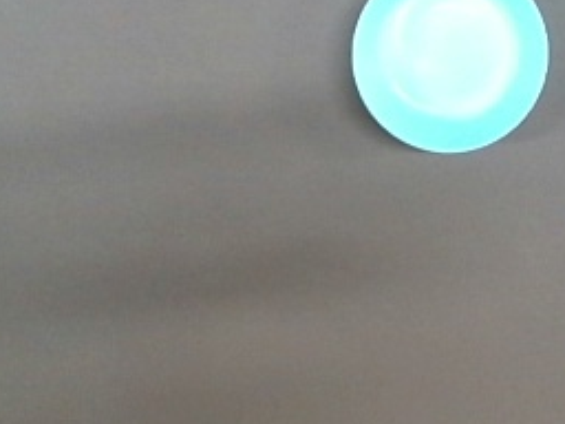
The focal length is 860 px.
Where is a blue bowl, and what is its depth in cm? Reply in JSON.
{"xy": [449, 38], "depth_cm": 55.8}
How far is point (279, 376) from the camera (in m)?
0.64
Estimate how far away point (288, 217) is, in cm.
60.2
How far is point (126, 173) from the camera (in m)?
0.60
